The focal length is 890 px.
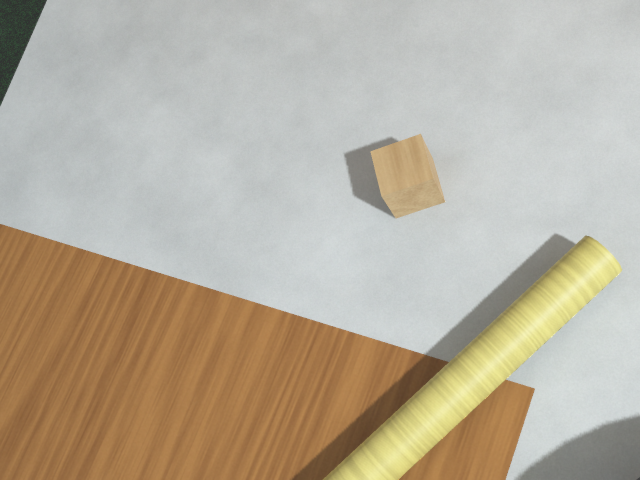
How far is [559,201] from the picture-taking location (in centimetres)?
47.7

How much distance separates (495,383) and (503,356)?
0.047ft

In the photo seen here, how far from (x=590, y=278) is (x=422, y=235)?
0.101 metres

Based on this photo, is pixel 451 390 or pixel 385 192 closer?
pixel 451 390

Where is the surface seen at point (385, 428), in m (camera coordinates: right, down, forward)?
(0.032, 0.092, 0.435)

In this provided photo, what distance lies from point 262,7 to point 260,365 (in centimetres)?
25.2

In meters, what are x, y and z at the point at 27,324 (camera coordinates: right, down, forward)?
(-0.186, 0.054, 0.566)

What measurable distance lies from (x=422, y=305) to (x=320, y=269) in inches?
2.57

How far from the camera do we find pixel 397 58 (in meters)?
0.550

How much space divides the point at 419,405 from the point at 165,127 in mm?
270

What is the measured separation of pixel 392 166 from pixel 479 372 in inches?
4.89

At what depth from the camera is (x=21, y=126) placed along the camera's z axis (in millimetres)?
640

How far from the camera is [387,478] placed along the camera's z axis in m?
0.430

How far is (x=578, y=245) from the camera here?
0.440 metres

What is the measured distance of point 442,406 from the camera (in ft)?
1.408

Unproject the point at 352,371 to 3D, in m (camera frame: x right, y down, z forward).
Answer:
(0.017, 0.071, 0.478)

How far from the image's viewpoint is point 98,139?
609mm

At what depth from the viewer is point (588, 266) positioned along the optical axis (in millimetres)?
431

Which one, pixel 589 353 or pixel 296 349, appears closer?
pixel 589 353

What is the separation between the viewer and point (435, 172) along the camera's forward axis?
50.0cm
